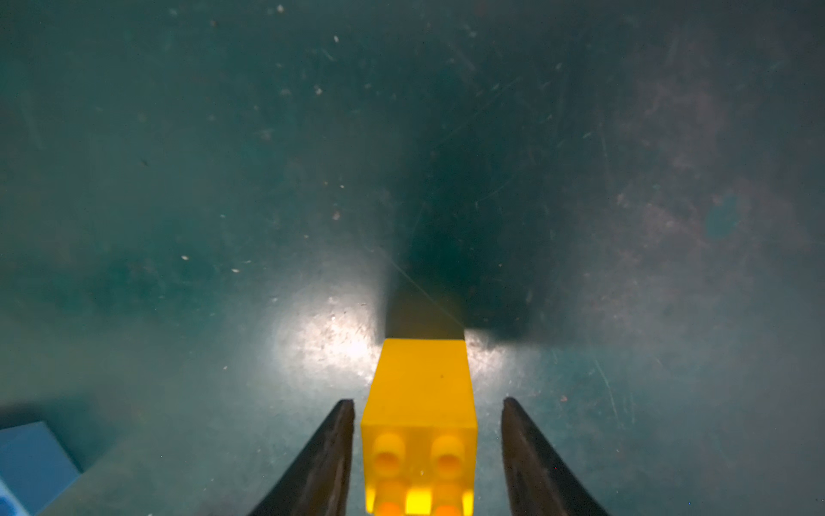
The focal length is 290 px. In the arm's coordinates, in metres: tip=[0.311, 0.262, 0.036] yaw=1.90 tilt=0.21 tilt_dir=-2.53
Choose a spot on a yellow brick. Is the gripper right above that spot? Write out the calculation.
Yellow brick: pixel (422, 380)
Spot straight below the gripper: (418, 419)
Offset right in the picture ≈ 0.001 m
Offset up in the picture ≈ 0.015 m
Picture right, in the arm's axes = (cos(yaw), sin(yaw)) = (cos(1.90), sin(1.90)) = (-0.323, 0.946)
Picture up, in the arm's axes = (-sin(yaw), cos(yaw)) = (-0.946, -0.323)
Move = offset right · picture right + offset up · picture up = 0.001 · (-0.323, 0.946) + 0.015 · (-0.946, -0.323) = (-0.015, -0.004) m
Goal = tip + move = (0.311, 0.262) + (-0.015, -0.004) = (0.296, 0.258) m
Distance to move = √((-0.015)² + (-0.004)²) = 0.016 m
Lined up (within 0.02 m)? 0.016 < 0.02, so yes
